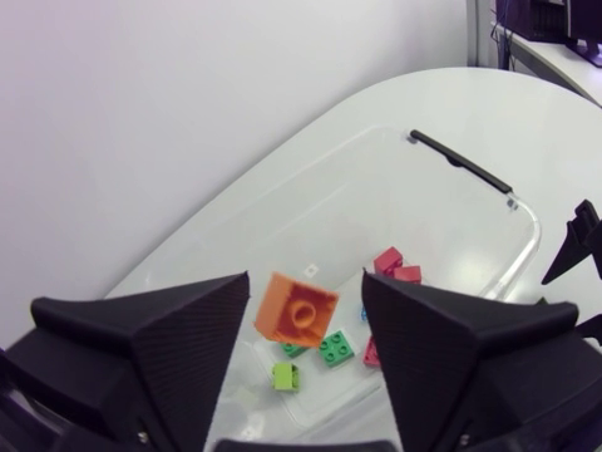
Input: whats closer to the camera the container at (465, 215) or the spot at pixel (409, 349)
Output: The spot at pixel (409, 349).
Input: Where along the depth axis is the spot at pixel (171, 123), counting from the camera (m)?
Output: Roughly 0.422 metres.
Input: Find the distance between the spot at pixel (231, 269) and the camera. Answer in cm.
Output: Roughly 26.1 centimetres.
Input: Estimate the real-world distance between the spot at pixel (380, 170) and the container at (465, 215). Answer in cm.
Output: Roughly 10.1 centimetres.
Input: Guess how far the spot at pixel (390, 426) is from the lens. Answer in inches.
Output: Roughly 9.4 inches.
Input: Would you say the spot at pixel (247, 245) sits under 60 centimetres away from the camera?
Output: Yes.
